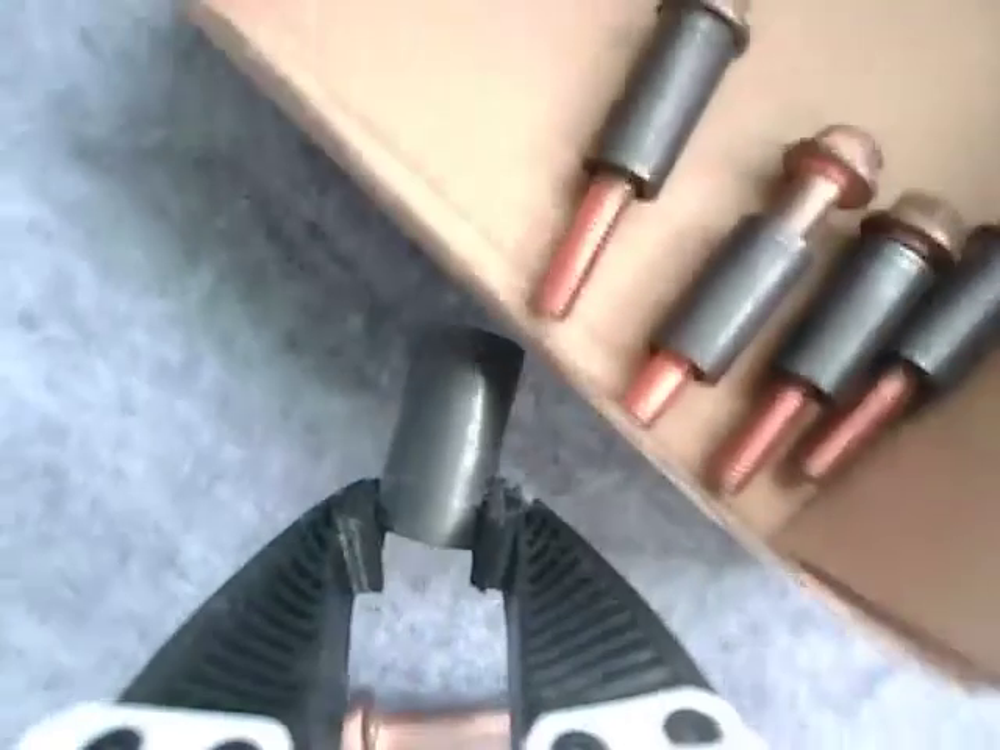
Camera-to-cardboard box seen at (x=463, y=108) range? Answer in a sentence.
In camera coordinates, the cardboard box seen at (x=463, y=108) has a depth of 14.9 cm.
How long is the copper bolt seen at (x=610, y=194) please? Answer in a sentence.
The physical length of the copper bolt seen at (x=610, y=194) comes to roughly 3.2 cm.
